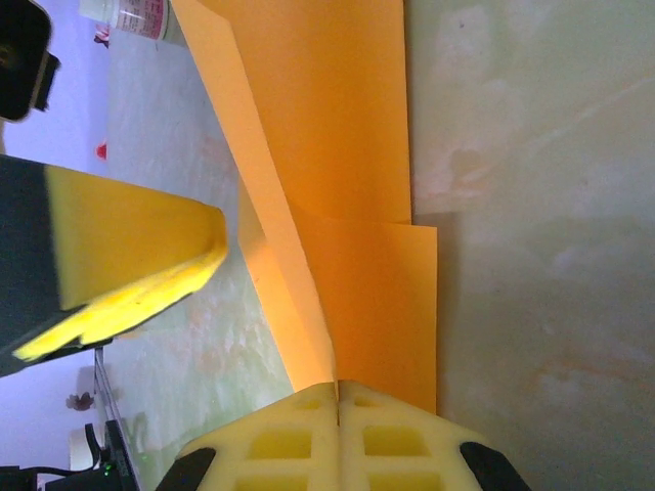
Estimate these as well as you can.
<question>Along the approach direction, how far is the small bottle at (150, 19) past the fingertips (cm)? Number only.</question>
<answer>23.5</answer>
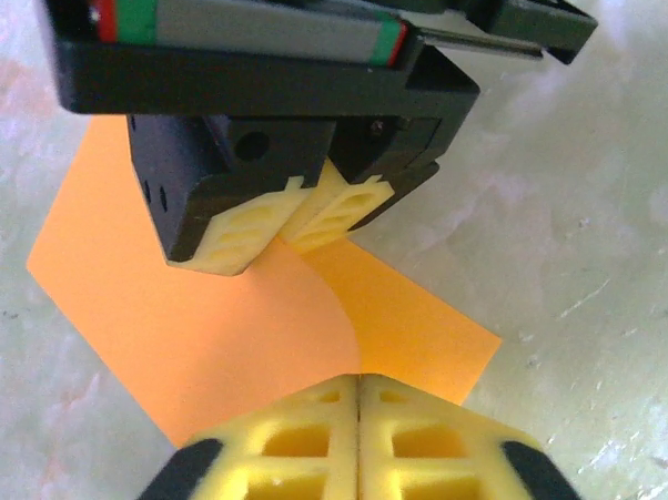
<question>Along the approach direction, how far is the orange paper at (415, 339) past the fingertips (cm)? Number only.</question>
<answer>3.6</answer>
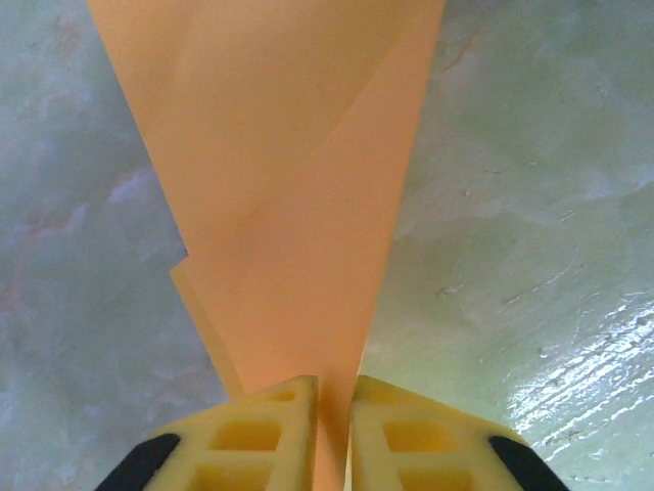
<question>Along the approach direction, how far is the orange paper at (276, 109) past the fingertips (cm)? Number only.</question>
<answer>5.4</answer>
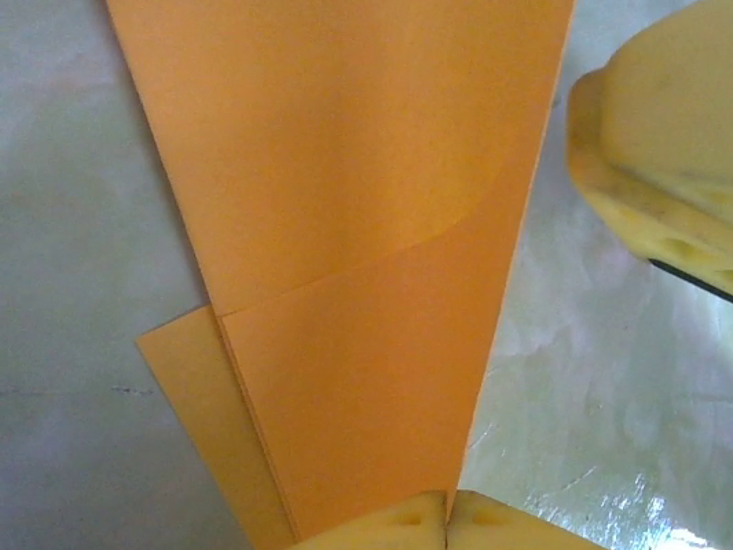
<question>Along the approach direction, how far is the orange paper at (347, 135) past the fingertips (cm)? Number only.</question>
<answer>3.4</answer>
